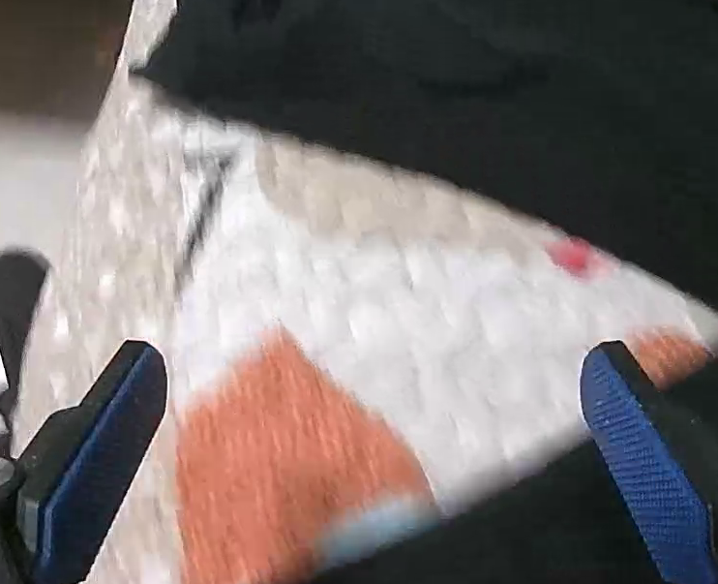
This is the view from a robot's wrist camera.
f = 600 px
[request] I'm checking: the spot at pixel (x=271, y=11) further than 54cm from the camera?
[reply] No
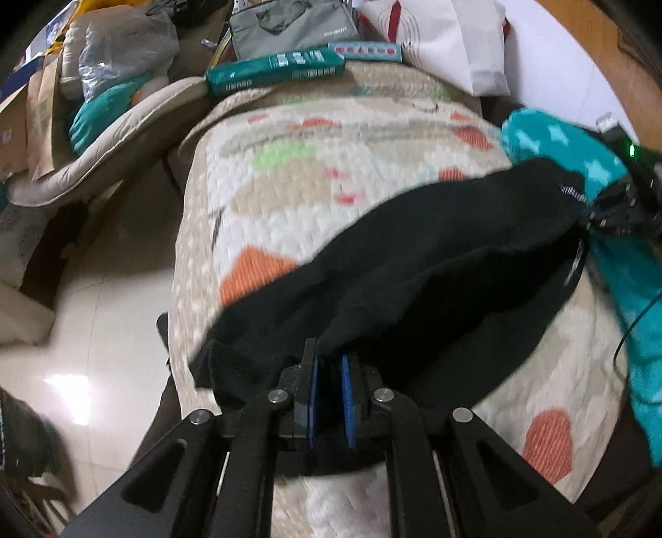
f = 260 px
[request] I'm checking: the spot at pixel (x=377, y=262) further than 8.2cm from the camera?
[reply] Yes
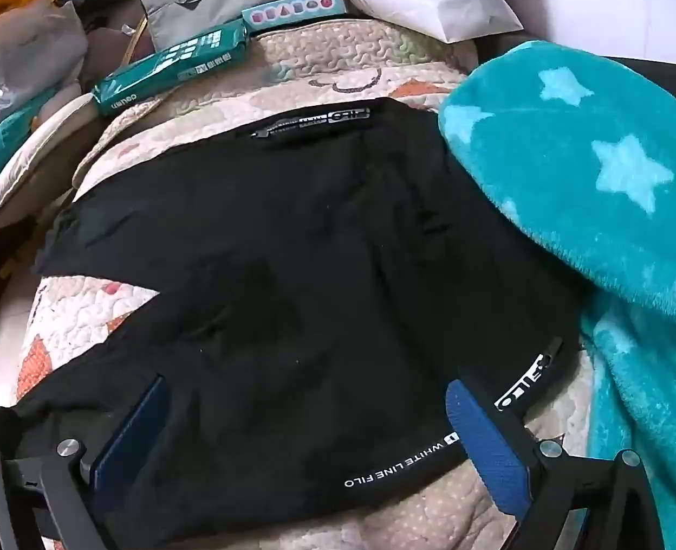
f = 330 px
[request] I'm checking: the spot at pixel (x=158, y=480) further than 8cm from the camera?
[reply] Yes
